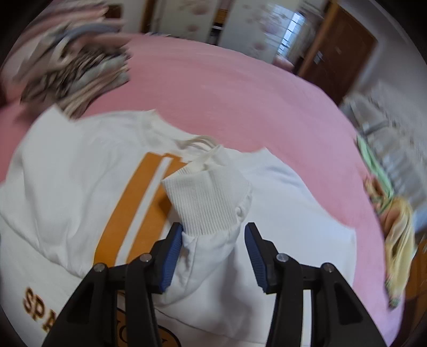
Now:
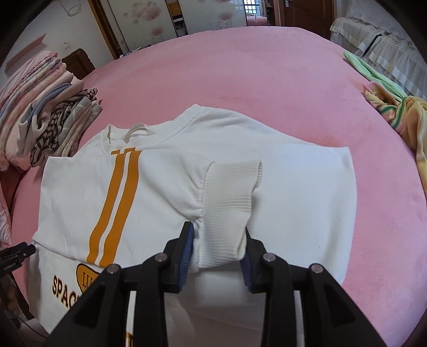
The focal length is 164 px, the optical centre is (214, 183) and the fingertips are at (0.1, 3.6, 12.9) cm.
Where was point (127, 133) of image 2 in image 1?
[189, 140]
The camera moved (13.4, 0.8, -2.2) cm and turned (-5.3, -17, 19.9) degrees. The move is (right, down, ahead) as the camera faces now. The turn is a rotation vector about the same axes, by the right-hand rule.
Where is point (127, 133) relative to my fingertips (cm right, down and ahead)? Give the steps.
Match in image 1: (189, 140)
Lens distortion: too large to triangulate
Depth by eye ≈ 21.3 cm
Right of the camera ≈ -13.0 cm
Down from the camera ≈ -7.5 cm
Offset = (right, down, depth) − fingertips = (-13.0, -7.5, 21.3) − (0.1, 3.6, 12.9) = (-13.1, -11.1, 8.4) cm
Between the fingers? no
